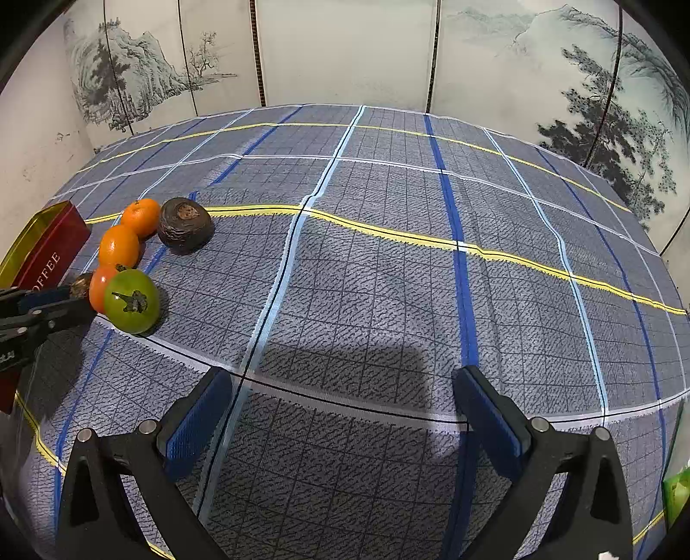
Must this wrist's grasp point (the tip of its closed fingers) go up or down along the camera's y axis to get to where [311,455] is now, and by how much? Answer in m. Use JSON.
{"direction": "down", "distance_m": 0.029}

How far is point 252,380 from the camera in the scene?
11.0cm

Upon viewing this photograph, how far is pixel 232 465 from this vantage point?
8.6cm

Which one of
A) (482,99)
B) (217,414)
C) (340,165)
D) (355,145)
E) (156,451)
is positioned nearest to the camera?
(156,451)

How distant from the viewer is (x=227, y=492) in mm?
79

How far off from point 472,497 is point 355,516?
4.9cm

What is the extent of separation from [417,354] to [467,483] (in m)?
0.07

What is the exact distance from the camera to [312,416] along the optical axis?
101 mm

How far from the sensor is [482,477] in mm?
79

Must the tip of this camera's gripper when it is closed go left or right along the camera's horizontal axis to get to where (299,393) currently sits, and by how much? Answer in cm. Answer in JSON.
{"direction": "left", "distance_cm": 2.0}

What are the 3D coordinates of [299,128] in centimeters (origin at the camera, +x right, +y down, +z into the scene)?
(-5.6, -21.3, 29.4)

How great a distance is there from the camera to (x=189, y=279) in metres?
0.14

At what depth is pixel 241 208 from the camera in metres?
0.18

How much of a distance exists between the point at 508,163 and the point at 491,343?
263 millimetres

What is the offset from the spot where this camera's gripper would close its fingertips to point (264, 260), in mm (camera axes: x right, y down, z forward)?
(-48, -55, 23)

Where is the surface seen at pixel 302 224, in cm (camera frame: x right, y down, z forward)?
(-2.6, -4.4, 16.7)

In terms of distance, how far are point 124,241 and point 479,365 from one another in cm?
23.4

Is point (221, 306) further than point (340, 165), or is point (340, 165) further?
point (340, 165)

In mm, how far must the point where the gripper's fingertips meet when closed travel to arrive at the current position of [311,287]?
44

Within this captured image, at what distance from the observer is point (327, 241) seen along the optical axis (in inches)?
6.26

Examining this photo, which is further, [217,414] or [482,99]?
[482,99]

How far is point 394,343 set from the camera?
0.12 metres

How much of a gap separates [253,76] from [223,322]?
843 mm

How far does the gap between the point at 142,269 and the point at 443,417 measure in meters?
0.21

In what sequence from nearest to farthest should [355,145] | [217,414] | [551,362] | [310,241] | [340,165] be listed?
1. [217,414]
2. [551,362]
3. [310,241]
4. [340,165]
5. [355,145]

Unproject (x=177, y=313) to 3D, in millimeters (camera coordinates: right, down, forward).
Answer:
(-95, 12, 131)
